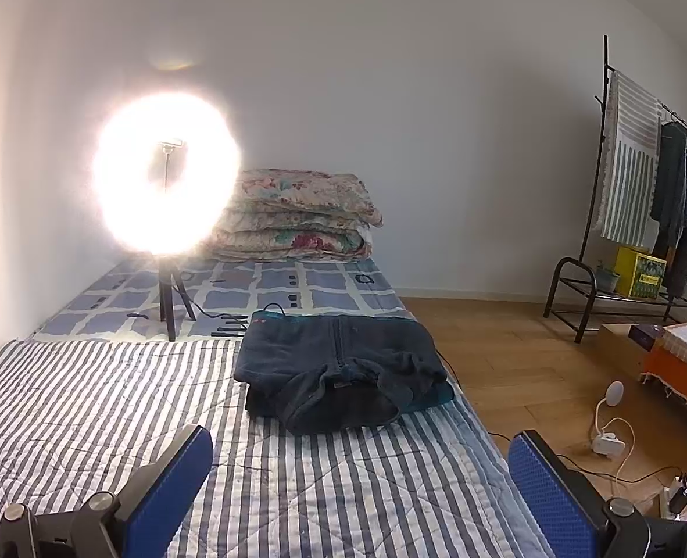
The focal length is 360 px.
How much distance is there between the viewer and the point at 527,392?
113.7cm

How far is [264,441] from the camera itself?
0.44 m

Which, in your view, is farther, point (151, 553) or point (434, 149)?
point (434, 149)

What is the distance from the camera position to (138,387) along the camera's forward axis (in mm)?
512

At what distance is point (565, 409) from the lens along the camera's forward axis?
3.397 feet

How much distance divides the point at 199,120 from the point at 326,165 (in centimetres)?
111.0

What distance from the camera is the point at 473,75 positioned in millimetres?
1578

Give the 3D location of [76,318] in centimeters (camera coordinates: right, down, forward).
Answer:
(-69.9, 8.1, 74.5)

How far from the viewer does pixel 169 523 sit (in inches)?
2.79

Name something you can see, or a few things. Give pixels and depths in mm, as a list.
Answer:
- clothes rack (646, 199): 1562 mm
- wooden floor (506, 361): 1343 mm

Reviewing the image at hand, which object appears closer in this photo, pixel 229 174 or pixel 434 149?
pixel 229 174

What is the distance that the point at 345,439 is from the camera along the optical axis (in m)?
0.45

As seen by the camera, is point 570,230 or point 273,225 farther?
point 570,230

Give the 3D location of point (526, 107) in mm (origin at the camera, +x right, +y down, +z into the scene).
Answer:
(992, -985, 1655)

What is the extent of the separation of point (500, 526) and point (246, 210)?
1.15 m

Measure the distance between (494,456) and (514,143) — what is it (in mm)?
1798

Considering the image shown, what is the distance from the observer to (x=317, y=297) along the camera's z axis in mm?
982

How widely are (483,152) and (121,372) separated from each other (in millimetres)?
1851
